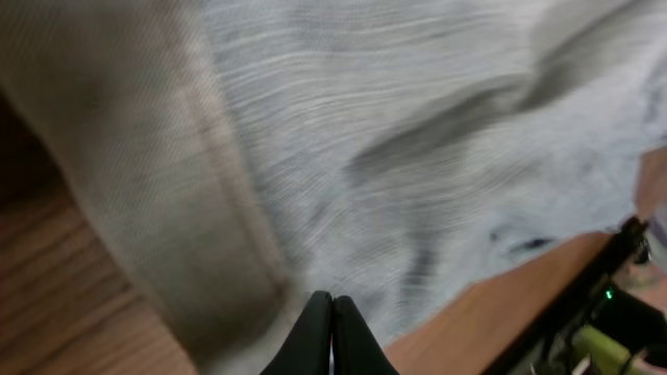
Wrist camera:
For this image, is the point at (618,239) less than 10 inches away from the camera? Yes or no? No
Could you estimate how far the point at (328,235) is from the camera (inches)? Close to 5.5 inches.
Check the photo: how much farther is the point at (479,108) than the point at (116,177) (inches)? 2.8 inches farther.
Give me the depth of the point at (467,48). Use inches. Somewhere near 5.5 inches.
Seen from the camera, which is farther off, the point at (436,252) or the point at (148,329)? I think the point at (436,252).
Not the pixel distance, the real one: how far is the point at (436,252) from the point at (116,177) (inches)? I'd say 6.2 inches.
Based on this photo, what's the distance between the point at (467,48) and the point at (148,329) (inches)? I get 6.3 inches.
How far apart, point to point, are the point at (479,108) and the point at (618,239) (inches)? It's about 17.7 inches.
